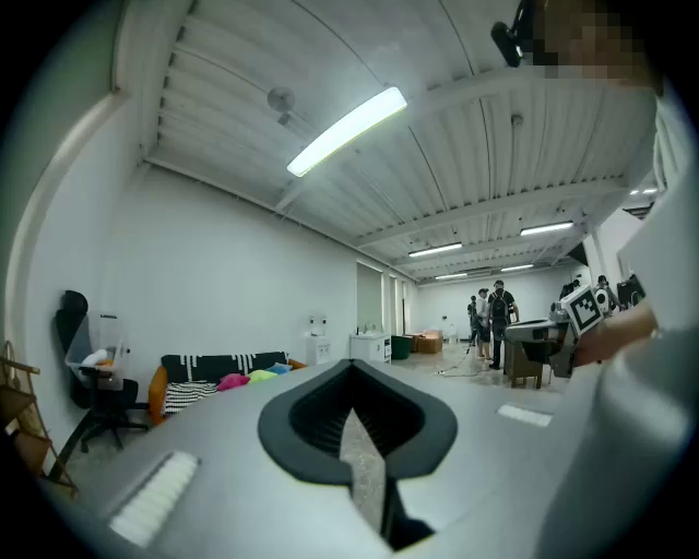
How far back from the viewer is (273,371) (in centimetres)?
168.9

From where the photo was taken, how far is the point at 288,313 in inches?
92.25

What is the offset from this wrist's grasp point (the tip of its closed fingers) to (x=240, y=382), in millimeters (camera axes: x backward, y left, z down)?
(-1177, 1094, 932)

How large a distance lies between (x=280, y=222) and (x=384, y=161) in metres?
1.75

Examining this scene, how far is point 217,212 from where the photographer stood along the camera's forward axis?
1655 millimetres

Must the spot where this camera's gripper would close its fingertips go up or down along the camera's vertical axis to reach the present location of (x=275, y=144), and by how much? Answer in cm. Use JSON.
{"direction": "up", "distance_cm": 150.7}

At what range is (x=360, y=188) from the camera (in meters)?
2.09

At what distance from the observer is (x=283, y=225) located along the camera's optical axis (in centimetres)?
244.1

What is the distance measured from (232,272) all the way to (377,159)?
7.165 ft

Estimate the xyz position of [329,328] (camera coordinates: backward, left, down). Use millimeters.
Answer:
(-2928, 412, 839)

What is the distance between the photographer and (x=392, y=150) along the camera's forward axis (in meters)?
1.47

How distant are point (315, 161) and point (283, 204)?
1.03 metres

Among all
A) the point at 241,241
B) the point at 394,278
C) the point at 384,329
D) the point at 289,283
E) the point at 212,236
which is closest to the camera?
the point at 212,236

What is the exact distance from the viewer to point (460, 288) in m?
5.15

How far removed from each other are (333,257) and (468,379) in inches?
138.04

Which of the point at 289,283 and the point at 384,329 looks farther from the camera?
the point at 384,329

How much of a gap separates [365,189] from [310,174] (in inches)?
31.99

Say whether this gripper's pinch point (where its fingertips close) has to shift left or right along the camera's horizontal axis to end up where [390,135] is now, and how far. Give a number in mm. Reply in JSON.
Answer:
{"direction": "right", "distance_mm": 376}

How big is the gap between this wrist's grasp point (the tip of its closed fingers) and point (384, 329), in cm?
482.2

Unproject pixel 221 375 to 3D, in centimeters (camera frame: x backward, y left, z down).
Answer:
(-139.9, 144.6, 103.0)

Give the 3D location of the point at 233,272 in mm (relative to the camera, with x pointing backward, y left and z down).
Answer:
(-1784, 1468, -122)

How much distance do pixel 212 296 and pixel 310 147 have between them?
1.85 m

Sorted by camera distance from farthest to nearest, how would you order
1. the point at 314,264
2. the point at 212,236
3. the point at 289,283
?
the point at 314,264 > the point at 289,283 > the point at 212,236

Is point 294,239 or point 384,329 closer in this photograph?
point 294,239

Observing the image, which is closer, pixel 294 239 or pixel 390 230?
pixel 294 239

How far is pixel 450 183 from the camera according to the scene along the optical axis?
186.3 centimetres

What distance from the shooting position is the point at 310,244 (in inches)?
111.98
